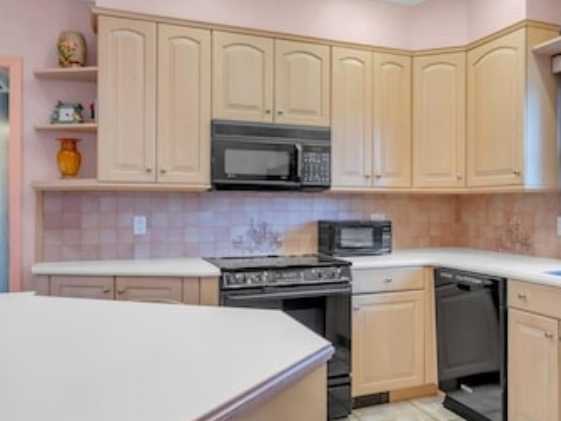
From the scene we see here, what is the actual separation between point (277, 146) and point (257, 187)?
0.28 meters

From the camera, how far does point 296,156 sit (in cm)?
332

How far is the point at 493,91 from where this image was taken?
323 cm

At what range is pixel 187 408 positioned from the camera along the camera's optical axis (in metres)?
0.94

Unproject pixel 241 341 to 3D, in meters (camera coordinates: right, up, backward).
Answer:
(-0.10, -0.34, -1.41)

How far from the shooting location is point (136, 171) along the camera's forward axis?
10.3 feet

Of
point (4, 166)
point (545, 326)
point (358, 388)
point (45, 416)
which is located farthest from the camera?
point (4, 166)

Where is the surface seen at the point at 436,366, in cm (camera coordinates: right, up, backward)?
(97, -96, -326)

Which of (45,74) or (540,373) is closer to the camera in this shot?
(540,373)

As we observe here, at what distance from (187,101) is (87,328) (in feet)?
6.12

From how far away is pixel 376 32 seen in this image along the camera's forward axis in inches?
141

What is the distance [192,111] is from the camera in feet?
10.5

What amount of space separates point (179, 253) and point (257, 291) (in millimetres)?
756

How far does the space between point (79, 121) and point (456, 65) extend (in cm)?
235

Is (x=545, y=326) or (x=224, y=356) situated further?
(x=545, y=326)

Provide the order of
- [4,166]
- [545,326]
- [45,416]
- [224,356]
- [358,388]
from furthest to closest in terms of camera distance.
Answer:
1. [4,166]
2. [358,388]
3. [545,326]
4. [224,356]
5. [45,416]

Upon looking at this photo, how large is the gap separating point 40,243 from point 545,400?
2849 mm

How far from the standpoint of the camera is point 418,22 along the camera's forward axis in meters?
3.64

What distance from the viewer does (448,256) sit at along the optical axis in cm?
343

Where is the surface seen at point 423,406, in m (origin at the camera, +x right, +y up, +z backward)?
(0.87, -1.19, -3.20)

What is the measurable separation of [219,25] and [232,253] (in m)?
1.40

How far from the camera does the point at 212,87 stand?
325 centimetres
